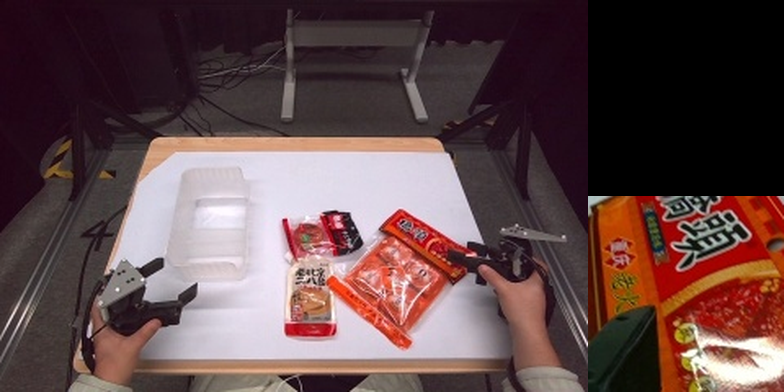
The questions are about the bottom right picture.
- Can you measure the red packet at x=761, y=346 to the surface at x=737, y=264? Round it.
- 4 centimeters
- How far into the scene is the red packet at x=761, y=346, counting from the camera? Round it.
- 12 centimeters
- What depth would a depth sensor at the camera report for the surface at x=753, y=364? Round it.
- 12 centimeters
